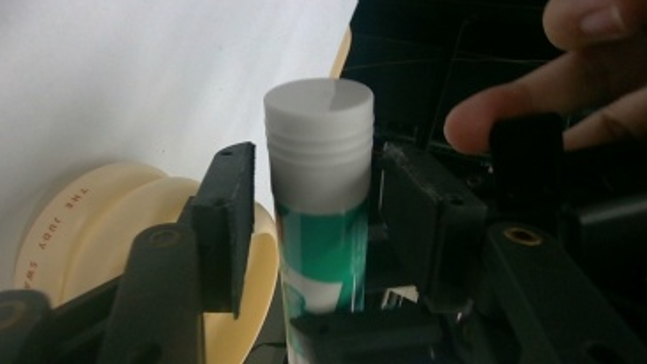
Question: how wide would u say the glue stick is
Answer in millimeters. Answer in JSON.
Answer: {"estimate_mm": 23}

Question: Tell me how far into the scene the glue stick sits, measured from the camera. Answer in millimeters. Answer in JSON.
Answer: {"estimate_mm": 89}

